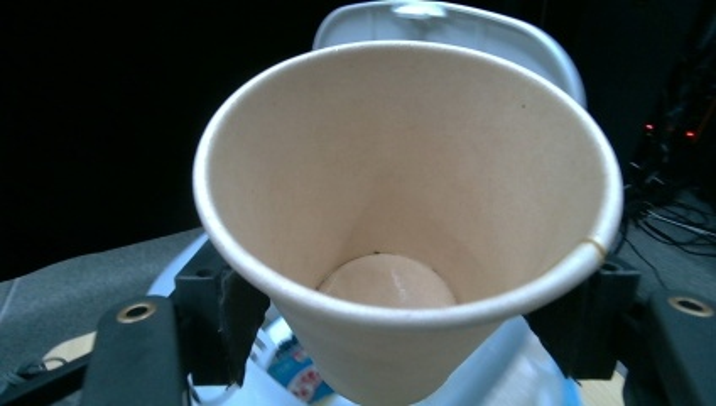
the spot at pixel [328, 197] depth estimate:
12.9 cm
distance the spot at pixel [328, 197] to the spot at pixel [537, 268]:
7.3 cm
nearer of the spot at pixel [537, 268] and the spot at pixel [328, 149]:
the spot at pixel [537, 268]
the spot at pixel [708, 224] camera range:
154.4 cm
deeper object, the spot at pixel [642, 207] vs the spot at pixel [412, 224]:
the spot at pixel [642, 207]
